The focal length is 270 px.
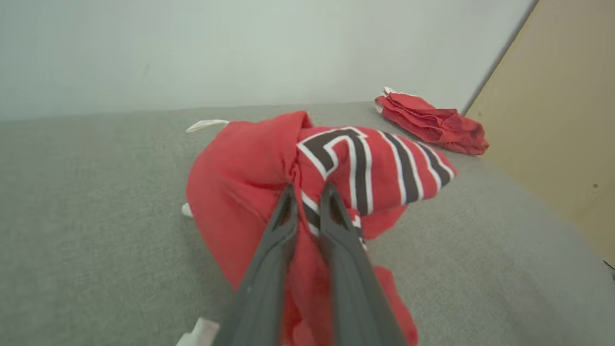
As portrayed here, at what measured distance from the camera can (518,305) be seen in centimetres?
23.5

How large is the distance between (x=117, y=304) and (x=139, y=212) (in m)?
0.065

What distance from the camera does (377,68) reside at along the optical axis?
715 mm

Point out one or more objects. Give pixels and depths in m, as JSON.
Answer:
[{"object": "leaning wooden panel", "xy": [581, 113], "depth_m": 0.673}]

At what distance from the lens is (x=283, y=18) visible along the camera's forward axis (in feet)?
1.595

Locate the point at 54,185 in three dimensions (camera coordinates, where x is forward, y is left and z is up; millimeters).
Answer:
(173, 177, -9)

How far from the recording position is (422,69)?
83.2 centimetres

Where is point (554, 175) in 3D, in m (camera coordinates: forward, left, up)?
(0.728, -0.723, -0.007)

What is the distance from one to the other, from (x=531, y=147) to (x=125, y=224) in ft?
3.320

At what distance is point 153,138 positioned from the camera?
24.9 cm

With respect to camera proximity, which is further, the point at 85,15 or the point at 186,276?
the point at 85,15

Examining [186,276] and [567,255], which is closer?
[186,276]

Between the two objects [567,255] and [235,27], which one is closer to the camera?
[567,255]

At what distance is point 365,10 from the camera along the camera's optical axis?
0.579 meters

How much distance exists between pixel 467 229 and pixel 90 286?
0.350 metres

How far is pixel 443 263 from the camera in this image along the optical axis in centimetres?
24.2

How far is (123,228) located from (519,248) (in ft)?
1.363

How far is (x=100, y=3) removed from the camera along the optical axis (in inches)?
12.93
